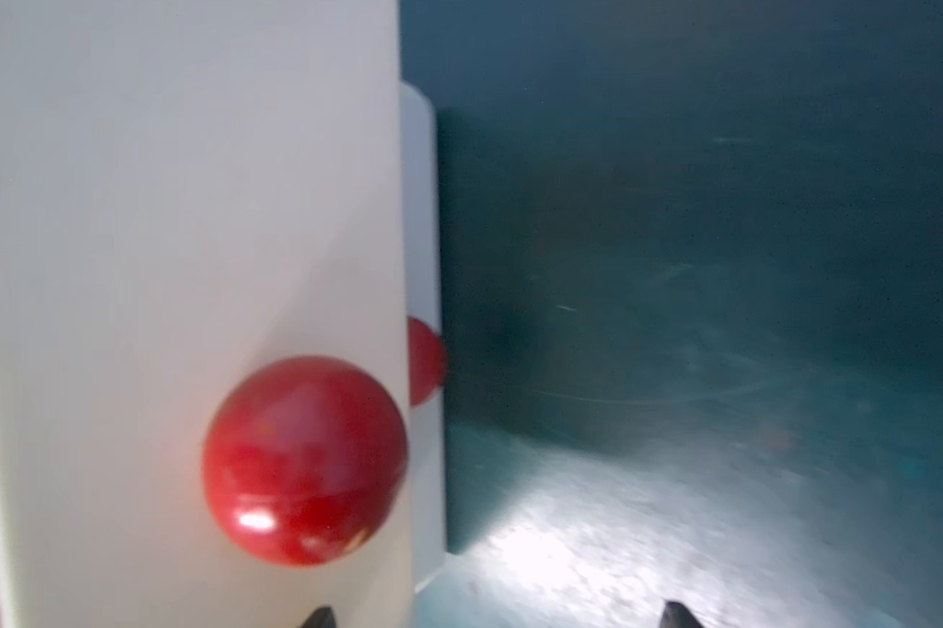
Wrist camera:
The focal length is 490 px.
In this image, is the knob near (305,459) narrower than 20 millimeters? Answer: Nope
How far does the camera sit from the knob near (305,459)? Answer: About 3.6 inches
